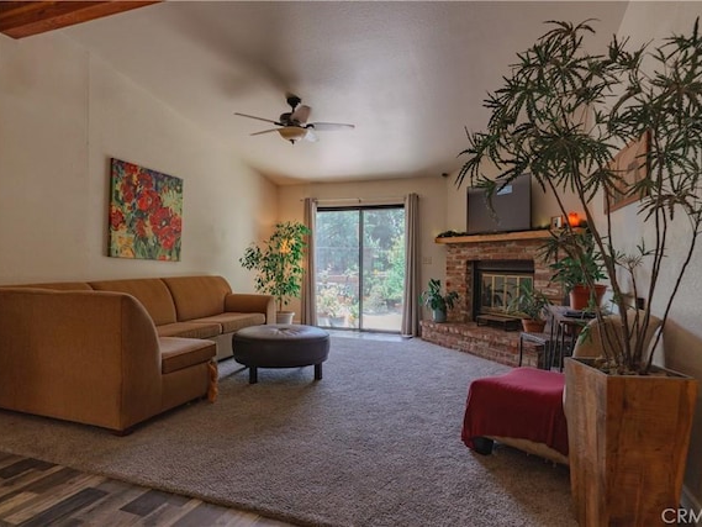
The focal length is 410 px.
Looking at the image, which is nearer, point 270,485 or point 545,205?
point 270,485

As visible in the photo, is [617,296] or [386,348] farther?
[386,348]

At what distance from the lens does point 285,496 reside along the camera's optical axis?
73.7 inches

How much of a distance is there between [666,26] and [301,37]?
2443 millimetres

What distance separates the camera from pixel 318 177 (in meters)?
6.71

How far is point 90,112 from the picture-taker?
3882 mm

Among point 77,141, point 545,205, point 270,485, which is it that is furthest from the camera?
point 545,205

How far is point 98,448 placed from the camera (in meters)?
2.33

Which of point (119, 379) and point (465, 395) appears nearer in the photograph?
point (119, 379)

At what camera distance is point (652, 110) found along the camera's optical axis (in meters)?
1.44

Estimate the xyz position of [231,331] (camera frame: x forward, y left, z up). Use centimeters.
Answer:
(450, 131, -74)

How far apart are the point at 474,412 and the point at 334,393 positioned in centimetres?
138

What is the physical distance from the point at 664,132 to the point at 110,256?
446 centimetres

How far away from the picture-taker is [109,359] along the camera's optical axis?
2.50m

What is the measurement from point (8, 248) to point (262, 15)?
2668 mm

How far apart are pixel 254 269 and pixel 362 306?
1872 millimetres

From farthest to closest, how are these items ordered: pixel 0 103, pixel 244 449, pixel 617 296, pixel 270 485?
pixel 0 103 → pixel 244 449 → pixel 270 485 → pixel 617 296

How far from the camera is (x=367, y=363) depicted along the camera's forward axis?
448 cm

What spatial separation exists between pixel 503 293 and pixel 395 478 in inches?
161

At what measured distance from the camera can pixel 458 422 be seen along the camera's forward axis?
2.81 m

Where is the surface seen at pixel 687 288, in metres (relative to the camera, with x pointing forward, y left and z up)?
(1.86, -1.52, -0.11)

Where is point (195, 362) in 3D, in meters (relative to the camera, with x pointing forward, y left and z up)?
(3.11, 1.18, -0.75)

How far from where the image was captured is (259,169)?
664 cm
